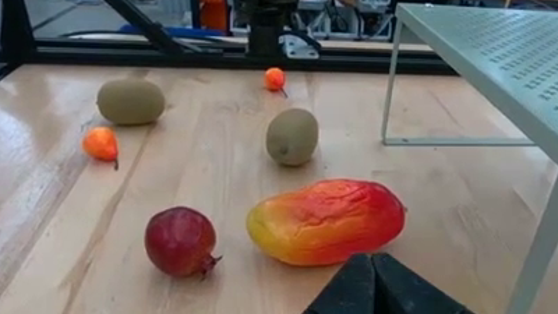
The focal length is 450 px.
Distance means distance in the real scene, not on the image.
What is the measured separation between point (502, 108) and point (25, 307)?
32.4cm

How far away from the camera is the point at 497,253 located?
0.351 m

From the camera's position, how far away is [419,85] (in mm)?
696

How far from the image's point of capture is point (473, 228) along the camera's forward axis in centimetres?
38.1

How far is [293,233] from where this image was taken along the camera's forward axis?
31.9 cm

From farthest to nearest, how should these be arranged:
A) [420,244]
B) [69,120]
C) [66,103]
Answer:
[66,103] → [69,120] → [420,244]

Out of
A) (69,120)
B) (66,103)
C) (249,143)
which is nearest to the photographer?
(249,143)

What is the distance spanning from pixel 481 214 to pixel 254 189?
21.6cm

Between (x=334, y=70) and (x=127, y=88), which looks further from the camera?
(x=334, y=70)

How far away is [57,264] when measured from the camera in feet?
1.123

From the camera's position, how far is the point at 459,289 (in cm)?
31.5

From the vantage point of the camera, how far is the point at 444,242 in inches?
14.32

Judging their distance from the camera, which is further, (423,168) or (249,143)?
(249,143)

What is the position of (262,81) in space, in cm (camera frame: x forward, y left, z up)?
(69.9, 2.2, 11.3)

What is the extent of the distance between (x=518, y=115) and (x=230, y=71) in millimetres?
555

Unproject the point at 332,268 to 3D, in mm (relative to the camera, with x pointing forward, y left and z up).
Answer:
(337, -42, -86)

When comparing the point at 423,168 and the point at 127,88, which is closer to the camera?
the point at 423,168

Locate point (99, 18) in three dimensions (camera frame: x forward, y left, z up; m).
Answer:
(3.282, 1.211, 0.935)

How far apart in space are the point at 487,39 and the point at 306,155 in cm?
20.4

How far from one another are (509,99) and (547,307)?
0.553 feet

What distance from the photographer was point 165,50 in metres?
0.731

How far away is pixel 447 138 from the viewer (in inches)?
21.02

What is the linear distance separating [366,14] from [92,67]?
1.955 metres
